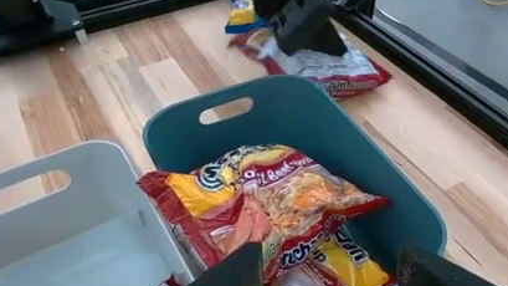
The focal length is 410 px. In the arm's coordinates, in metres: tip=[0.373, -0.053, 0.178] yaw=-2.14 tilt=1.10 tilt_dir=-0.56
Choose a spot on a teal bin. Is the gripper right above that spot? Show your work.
Teal bin: pixel (412, 219)
Going straight down, the gripper lands: below the image
Offset right in the image: about 0.067 m
Offset up in the image: about 0.114 m
Image right, in the arm's axes = (cos(yaw), sin(yaw)) = (cos(-2.14), sin(-2.14)) = (-0.539, -0.842)
Image up, in the arm's axes = (-sin(yaw), cos(yaw)) = (0.842, -0.539)
Move = offset right * image right + offset up * image up = 0.067 * (-0.539, -0.842) + 0.114 * (0.842, -0.539) = (0.060, -0.118) m
Target = tip + move = (0.373, -0.053) + (0.060, -0.118) = (0.433, -0.171) m
Distance to move = sqrt(0.060^2 + (-0.118)^2) = 0.132 m
Lined up (within 0.02 m)? 0.132 >= 0.02, so no
